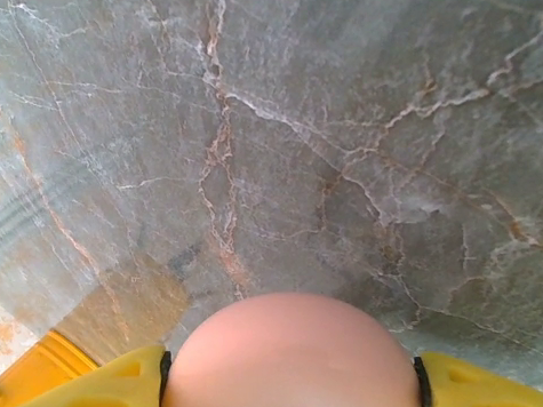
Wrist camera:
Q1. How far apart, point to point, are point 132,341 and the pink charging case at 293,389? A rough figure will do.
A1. Approximately 23cm

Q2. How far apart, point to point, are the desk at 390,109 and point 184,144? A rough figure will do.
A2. Approximately 5cm

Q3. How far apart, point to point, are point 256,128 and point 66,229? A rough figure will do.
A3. Approximately 15cm

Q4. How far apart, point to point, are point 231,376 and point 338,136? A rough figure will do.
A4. Approximately 4cm

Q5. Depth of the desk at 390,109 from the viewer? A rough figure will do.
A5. Approximately 7cm

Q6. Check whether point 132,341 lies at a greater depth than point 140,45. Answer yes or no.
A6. Yes

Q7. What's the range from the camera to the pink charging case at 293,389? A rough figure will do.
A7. Approximately 7cm

